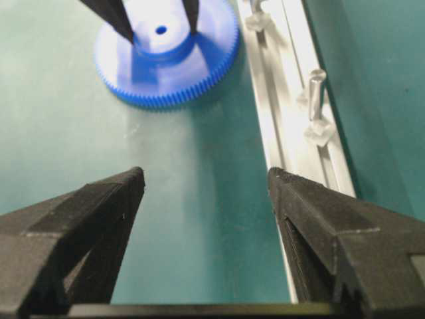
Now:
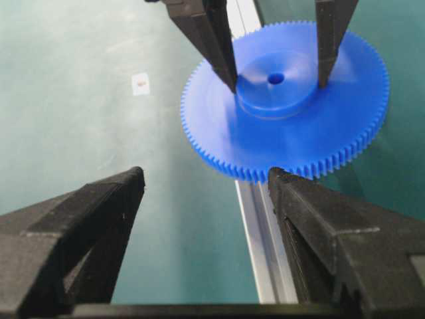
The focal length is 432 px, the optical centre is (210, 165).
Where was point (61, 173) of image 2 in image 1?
[87, 151]
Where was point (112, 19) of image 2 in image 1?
out of view
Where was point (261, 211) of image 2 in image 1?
hidden
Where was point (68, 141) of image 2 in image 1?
[93, 116]
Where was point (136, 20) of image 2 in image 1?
out of view
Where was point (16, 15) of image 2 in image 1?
out of view
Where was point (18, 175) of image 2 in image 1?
[45, 151]
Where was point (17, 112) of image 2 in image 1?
[42, 85]
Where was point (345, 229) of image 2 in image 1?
on the gripper
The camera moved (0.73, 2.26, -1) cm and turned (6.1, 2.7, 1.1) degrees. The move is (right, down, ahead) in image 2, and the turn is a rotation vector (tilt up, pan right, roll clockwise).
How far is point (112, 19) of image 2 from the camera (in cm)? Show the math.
Match in image 1: out of view, so can't triangulate
Depth ~ 50.5 cm
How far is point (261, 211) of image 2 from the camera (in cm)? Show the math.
Match in image 1: hidden, so can't triangulate
Depth ~ 33.3 cm
